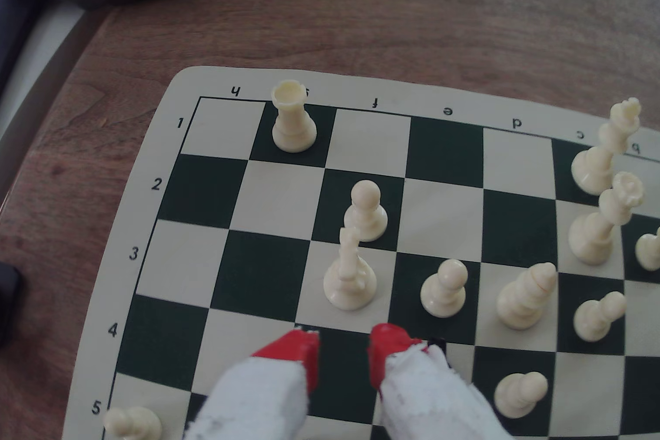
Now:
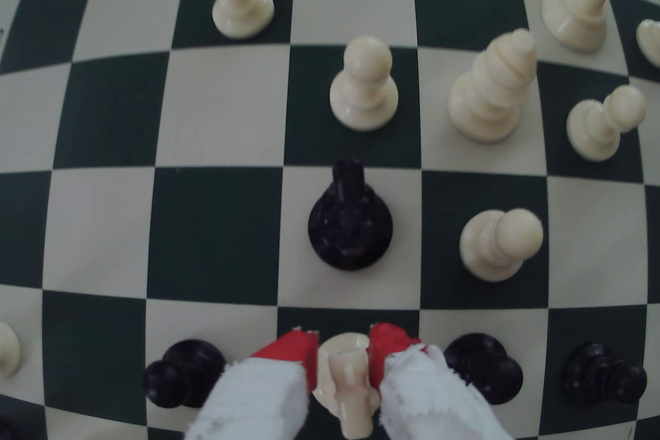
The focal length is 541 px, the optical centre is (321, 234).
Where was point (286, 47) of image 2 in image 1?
[395, 252]
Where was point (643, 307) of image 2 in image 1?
[616, 437]
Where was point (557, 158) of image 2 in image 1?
[564, 340]
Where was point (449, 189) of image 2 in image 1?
[492, 358]
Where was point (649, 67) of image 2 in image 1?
[641, 271]
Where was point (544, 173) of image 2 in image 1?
[555, 350]
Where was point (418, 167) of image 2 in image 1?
[473, 343]
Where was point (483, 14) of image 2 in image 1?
[528, 238]
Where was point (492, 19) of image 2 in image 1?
[534, 241]
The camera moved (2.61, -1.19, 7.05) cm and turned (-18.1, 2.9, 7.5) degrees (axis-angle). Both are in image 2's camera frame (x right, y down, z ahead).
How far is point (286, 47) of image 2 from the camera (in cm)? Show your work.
In image 1: (395, 252)
Lens distortion: too large to triangulate
Depth: about 14.8 cm
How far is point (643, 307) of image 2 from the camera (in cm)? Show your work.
In image 1: (616, 437)
Lens distortion: too large to triangulate
Depth: about 13.3 cm
